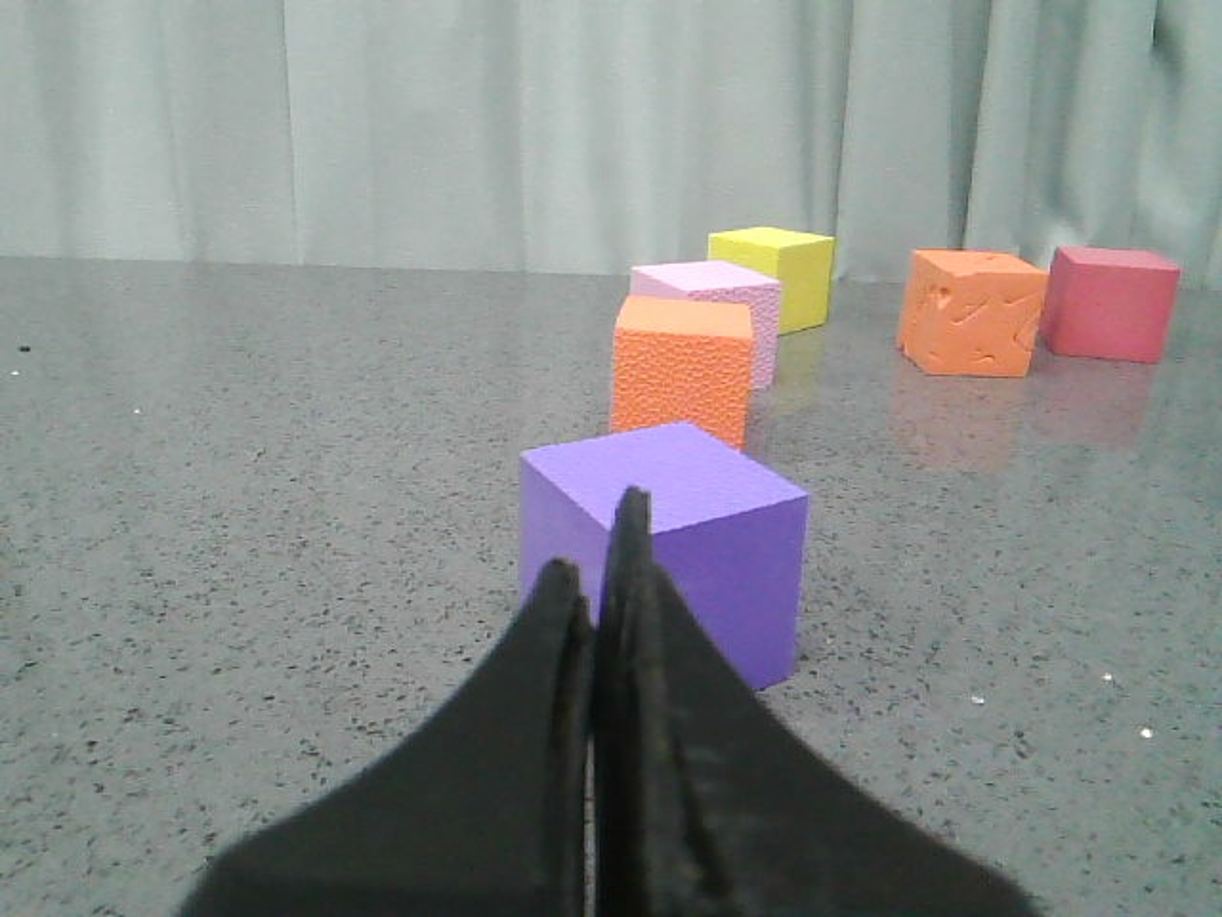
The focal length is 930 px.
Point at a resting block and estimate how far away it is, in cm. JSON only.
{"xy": [1110, 304], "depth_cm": 58.3}
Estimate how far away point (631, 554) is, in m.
0.111
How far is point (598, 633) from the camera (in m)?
0.118
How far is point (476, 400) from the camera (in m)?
0.484
